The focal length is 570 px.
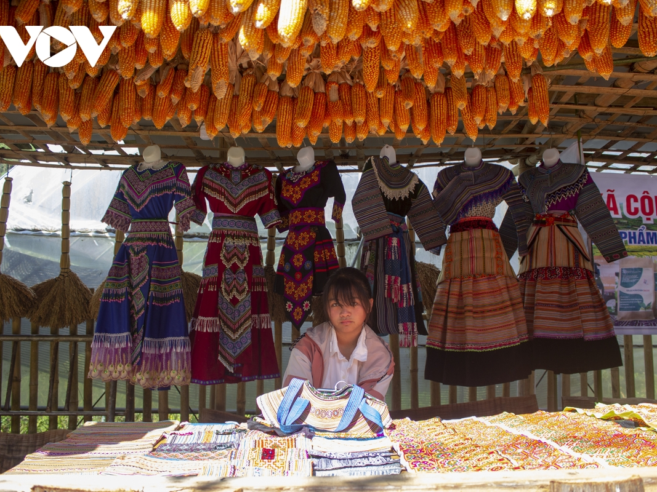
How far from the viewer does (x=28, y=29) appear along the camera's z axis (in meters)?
2.42

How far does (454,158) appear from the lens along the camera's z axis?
461cm

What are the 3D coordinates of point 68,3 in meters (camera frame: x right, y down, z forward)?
(-0.99, -0.93, 2.19)

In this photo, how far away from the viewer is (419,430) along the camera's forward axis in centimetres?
228

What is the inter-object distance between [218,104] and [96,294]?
8.45 ft

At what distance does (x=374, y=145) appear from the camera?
178 inches

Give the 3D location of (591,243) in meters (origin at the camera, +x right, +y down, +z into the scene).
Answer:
(2.04, -0.02, 4.37)

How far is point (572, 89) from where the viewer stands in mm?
3545

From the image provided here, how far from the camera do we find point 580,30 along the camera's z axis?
7.74 ft

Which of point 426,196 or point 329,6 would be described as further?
point 426,196

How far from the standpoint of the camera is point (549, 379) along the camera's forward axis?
4.64 meters

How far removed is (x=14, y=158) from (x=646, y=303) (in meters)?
5.18

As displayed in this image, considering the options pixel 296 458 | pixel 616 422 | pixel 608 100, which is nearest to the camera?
pixel 296 458

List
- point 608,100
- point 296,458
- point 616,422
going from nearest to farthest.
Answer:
1. point 296,458
2. point 616,422
3. point 608,100

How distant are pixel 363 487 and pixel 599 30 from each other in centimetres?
206

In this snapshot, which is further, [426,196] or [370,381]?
[426,196]

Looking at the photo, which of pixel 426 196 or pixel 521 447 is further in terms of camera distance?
pixel 426 196

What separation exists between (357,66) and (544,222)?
2.00 m

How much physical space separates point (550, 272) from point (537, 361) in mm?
639

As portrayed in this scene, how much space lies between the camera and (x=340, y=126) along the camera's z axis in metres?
2.95

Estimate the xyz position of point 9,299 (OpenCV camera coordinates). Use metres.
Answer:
(-2.63, 0.44, 4.73)

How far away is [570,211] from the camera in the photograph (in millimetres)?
4164

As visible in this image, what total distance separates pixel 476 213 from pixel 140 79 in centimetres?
240
